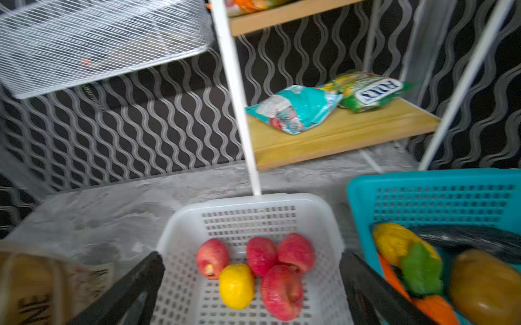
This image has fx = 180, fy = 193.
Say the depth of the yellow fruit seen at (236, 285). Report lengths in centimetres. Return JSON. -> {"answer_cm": 26.3}
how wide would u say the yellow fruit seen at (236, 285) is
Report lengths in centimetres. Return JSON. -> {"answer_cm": 5.2}
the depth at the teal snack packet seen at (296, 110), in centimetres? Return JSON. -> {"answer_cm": 31.2}
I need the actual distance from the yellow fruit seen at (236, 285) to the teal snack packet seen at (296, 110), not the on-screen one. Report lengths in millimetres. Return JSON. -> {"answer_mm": 273}
